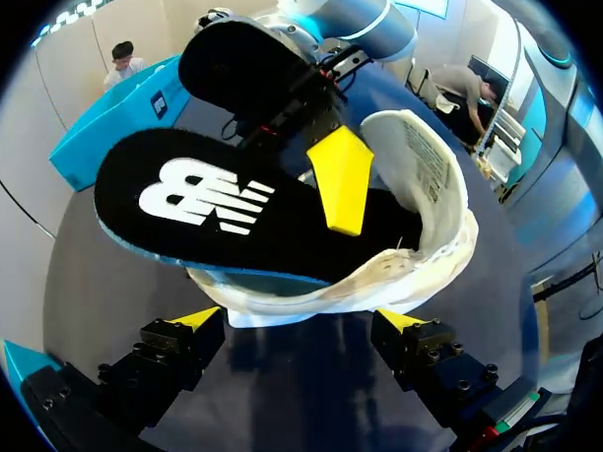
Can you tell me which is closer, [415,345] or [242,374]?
[415,345]

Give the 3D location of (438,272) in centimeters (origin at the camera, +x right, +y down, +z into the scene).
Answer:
(12.3, 4.0, 15.4)

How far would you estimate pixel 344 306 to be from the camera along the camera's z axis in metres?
0.13

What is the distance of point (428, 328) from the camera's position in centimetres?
6.8

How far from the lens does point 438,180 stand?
8.0 cm

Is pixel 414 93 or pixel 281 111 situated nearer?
pixel 281 111

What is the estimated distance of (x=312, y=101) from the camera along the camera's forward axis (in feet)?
0.33

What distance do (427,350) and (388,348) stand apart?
0.096ft

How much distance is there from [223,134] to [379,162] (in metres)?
0.31

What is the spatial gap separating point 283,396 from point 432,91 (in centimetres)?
214.5

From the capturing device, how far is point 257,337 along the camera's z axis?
0.572 ft

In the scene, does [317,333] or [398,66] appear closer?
[317,333]

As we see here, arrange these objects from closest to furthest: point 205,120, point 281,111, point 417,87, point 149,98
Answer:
point 281,111
point 149,98
point 205,120
point 417,87

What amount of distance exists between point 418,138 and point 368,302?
0.11 metres

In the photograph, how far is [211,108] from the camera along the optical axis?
1.288ft

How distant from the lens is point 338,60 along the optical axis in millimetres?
94

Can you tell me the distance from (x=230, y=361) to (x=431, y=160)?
220 millimetres

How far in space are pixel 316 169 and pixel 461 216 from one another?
0.209 ft

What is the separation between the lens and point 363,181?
85 millimetres

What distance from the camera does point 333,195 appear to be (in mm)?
80

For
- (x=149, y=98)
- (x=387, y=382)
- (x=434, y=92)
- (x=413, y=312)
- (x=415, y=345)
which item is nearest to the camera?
(x=415, y=345)

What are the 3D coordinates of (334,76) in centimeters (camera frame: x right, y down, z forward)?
(2.0, -9.1, 10.2)

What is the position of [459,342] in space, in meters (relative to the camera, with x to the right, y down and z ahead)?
(0.183, 0.131, 0.159)
